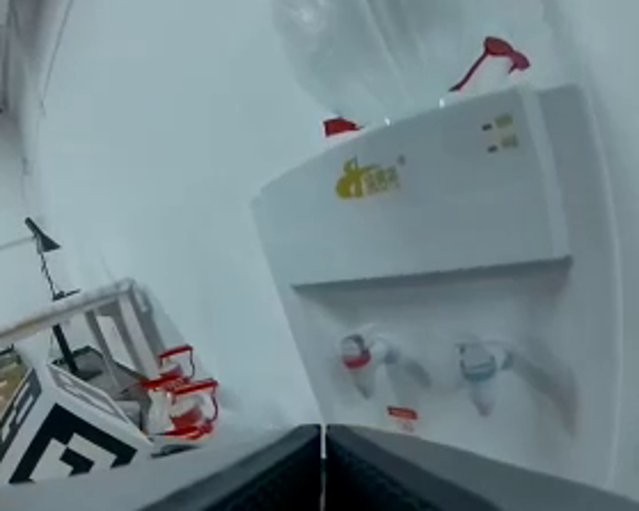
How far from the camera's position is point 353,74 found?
11.85 inches

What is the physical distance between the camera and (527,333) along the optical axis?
0.754ft

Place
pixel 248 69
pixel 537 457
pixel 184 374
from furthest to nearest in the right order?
pixel 184 374 → pixel 248 69 → pixel 537 457

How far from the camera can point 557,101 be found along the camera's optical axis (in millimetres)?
149

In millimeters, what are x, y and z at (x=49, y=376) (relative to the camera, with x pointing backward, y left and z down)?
(-163, 153, 69)

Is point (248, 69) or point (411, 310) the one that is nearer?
point (411, 310)

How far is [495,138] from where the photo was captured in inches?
6.92

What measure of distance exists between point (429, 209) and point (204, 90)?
0.75m

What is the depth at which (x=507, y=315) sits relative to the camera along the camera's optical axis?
0.776 ft

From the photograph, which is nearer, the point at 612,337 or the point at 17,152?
the point at 612,337

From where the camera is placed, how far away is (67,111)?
147.5 centimetres

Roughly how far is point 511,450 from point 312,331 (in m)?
0.22

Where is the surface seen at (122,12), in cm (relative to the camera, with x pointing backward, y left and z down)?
(-91.3, 65.7, -79.7)

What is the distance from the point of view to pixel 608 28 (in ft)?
0.92

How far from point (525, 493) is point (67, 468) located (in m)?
0.20

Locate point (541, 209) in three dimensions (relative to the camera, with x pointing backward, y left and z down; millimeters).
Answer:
(-171, -124, -25)

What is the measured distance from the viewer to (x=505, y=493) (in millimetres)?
64

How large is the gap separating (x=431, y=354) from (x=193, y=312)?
40.44 inches

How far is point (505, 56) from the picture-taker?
0.24 meters

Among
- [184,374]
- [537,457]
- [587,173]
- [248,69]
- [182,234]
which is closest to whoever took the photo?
[587,173]

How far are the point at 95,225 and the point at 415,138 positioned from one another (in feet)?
6.12

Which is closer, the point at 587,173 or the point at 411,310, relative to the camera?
the point at 587,173

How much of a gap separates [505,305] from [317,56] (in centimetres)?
28.2
